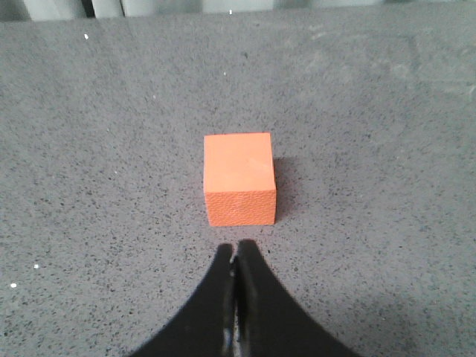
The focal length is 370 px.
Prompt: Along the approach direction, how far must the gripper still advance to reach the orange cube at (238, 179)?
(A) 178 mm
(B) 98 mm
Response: (A)

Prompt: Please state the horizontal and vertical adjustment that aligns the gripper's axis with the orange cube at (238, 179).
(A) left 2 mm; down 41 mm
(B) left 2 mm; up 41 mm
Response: (A)

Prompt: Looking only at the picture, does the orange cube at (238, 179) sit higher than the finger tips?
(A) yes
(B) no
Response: (A)

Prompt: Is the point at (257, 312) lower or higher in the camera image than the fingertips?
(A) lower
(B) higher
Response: (A)

